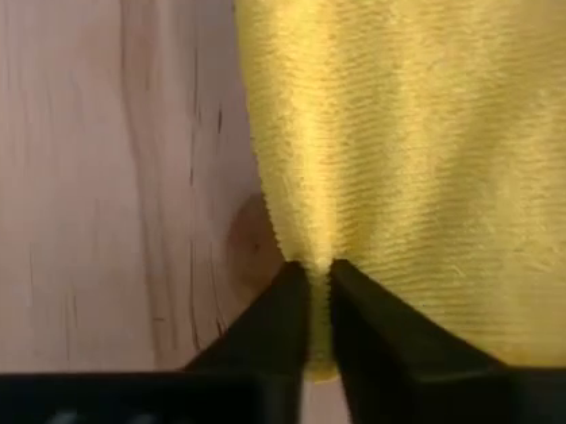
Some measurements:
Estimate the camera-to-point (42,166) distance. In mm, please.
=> 107 mm
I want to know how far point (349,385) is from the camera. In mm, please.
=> 85 mm
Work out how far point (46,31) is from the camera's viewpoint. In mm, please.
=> 107 mm
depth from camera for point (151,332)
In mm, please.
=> 106 mm
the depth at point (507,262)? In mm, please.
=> 108 mm
